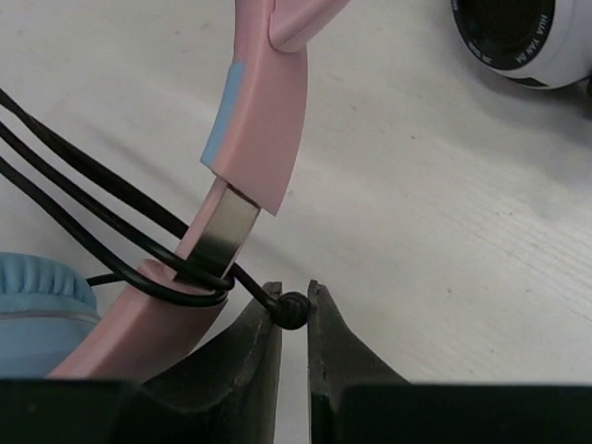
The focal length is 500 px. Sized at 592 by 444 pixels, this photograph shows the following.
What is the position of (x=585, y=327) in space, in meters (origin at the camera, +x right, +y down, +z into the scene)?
(0.125, 0.046, 0.208)

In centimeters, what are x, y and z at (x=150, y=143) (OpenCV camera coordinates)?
(-8.6, -4.6, 30.1)

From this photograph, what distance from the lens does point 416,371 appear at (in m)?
0.21

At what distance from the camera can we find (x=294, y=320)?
0.433ft

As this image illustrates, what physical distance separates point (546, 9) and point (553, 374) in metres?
0.15

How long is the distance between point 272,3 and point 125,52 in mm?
264

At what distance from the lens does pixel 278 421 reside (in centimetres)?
21.7

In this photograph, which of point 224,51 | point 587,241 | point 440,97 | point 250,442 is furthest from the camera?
point 224,51

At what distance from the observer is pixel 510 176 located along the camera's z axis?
24.5 cm

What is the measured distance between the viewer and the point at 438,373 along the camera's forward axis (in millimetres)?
212

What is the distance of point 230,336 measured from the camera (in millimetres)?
102

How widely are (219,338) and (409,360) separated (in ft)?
0.45

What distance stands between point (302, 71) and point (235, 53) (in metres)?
0.02

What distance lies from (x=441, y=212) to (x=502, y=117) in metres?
0.07

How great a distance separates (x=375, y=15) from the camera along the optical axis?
1.015 ft

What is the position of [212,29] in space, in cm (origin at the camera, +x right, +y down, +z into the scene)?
(-5.4, -12.6, 33.2)

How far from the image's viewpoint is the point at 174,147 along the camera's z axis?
0.29 meters

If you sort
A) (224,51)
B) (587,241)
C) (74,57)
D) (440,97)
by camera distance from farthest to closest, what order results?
1. (74,57)
2. (224,51)
3. (440,97)
4. (587,241)

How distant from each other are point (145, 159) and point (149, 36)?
0.10 metres

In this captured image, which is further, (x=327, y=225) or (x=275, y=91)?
(x=327, y=225)

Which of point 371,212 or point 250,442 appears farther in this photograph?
point 371,212

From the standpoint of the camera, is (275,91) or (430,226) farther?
(430,226)

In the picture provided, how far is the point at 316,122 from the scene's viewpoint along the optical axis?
0.928 feet
